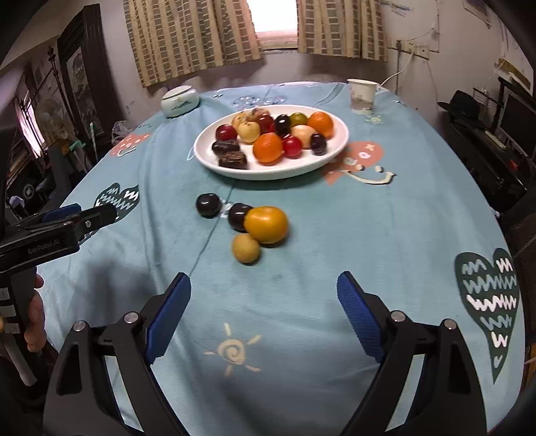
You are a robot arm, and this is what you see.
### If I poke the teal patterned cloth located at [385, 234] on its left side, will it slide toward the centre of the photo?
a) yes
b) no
b

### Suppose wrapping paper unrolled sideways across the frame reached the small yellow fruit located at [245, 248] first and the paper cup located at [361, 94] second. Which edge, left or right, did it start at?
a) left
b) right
a

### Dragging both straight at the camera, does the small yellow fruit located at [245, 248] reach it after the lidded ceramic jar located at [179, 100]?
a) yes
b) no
b

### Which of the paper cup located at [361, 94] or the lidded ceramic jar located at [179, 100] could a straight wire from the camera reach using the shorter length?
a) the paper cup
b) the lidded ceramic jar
a

